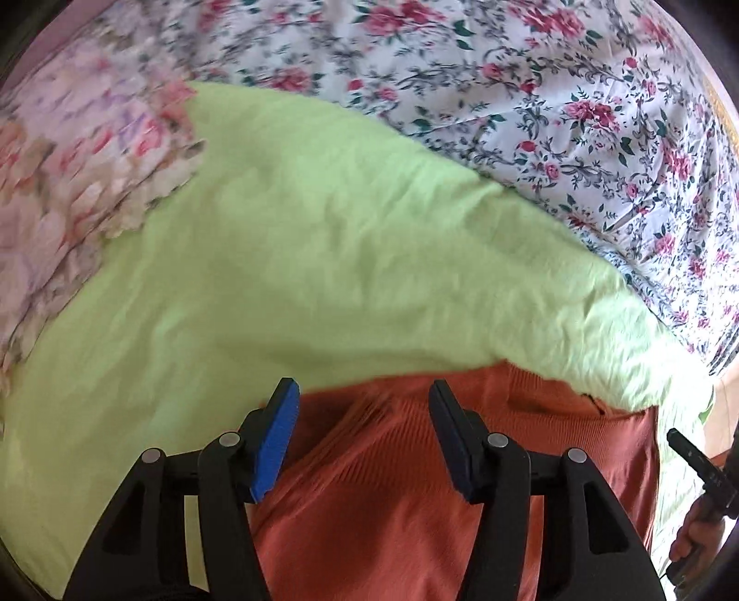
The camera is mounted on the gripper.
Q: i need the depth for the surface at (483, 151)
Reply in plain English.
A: The depth is 21.1 centimeters.
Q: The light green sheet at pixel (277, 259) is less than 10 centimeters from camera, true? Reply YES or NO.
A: NO
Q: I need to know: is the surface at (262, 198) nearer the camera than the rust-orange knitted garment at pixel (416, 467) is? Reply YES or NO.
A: NO
